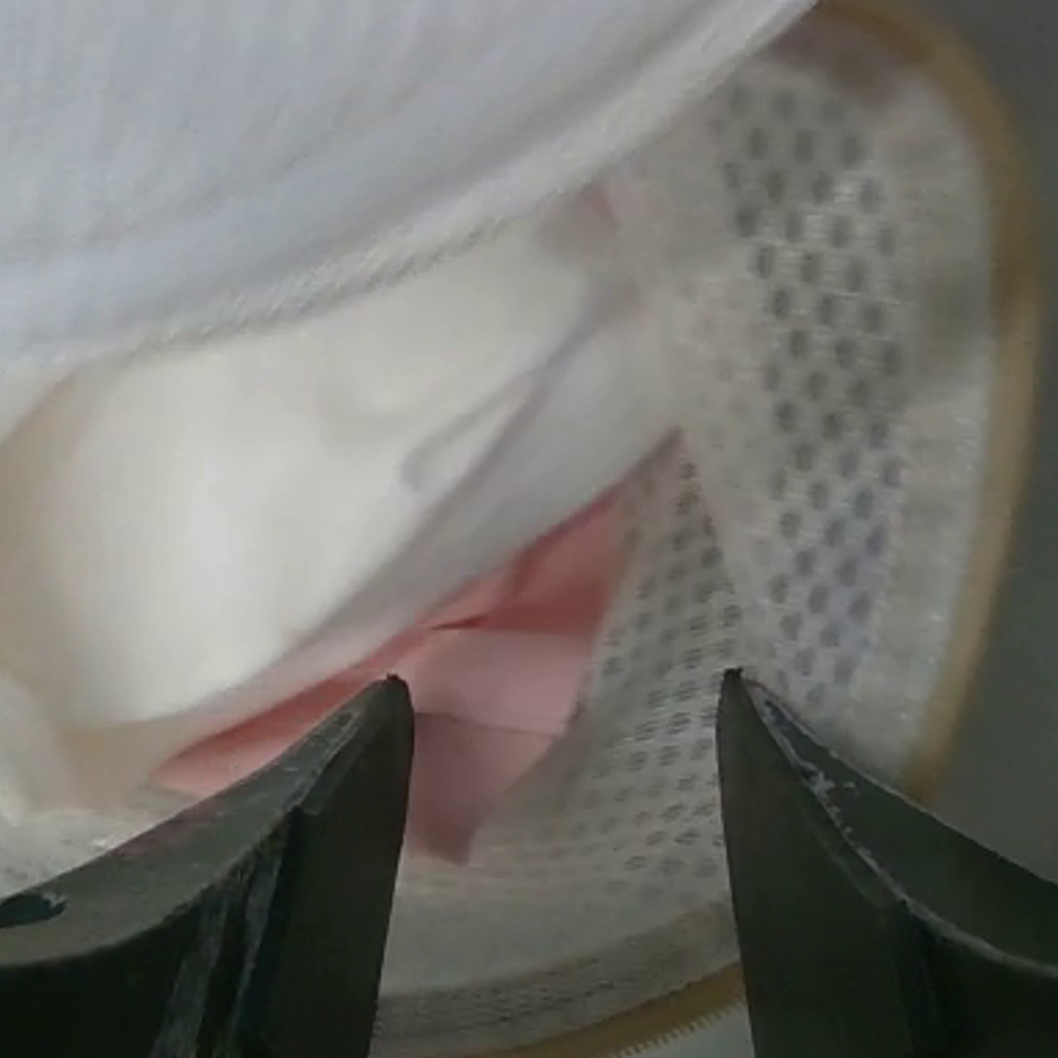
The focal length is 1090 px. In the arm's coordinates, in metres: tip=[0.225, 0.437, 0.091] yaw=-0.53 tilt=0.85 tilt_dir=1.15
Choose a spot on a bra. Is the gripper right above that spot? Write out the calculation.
Bra: pixel (261, 517)
Spot straight below the gripper: (594, 664)
Error right in the image ≈ -0.057 m
Error up in the image ≈ 0.026 m
Image right, in the arm's axes = (cos(yaw), sin(yaw)) = (cos(-0.53), sin(-0.53)) = (0.863, -0.506)
Image up, in the arm's axes = (-sin(yaw), cos(yaw)) = (0.506, 0.863)
Move = error right × image right + error up × image up = -0.057 × (0.863, -0.506) + 0.026 × (0.506, 0.863) = (-0.036, 0.051) m
New position = tip + move = (0.225, 0.437) + (-0.036, 0.051) = (0.189, 0.488) m
Length of the move = √((-0.036)² + 0.051²) = 0.062 m
Lined up (within 0.02 m)? 0.062 ≥ 0.02, so no
